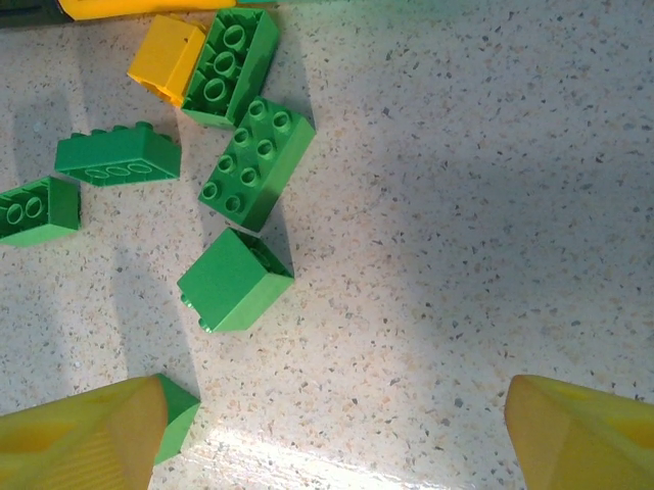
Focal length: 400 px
camera range to the green lego at x=237, y=278 (centimeters): 18.1
end effector to the stray yellow lego at x=161, y=66 axial (centimeters): 16.9
tool-frame planar gripper move to the stray yellow lego at x=161, y=66 (centimeters; positive means right and down): [-9.3, -6.6]
L/R of the green lego at x=237, y=278 w.r.t. gripper: left
